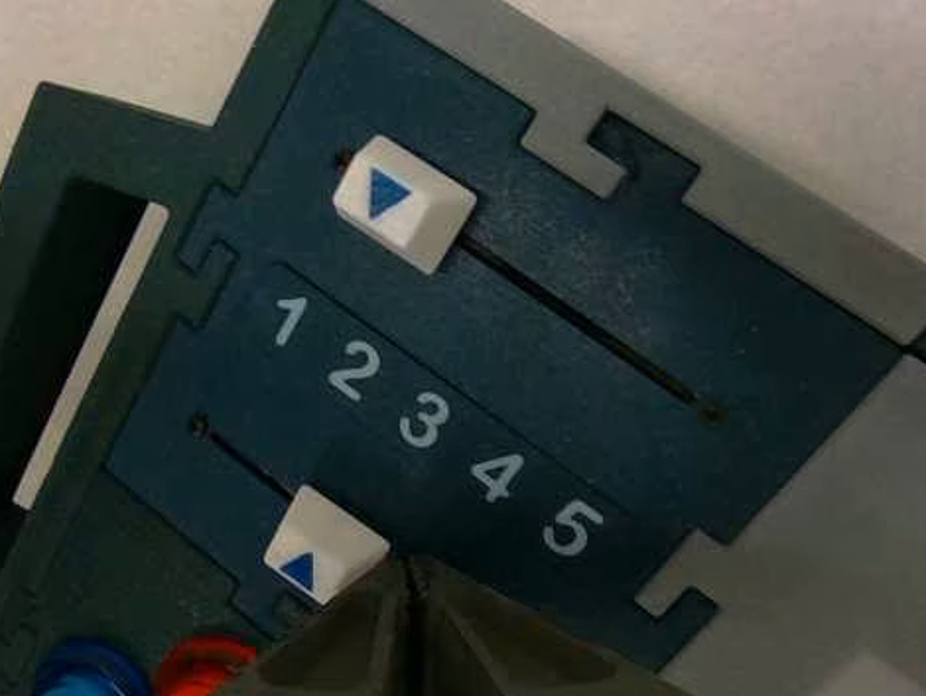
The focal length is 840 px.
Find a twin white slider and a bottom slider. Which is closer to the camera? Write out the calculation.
Twin white slider: at (404, 204), depth: about 12.2 cm
Bottom slider: at (326, 545), depth: about 14.6 cm
Compare the depths: 12.2 < 14.6
Answer: twin white slider
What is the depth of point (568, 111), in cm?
12.6
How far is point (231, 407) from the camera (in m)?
0.157
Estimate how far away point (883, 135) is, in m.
0.182
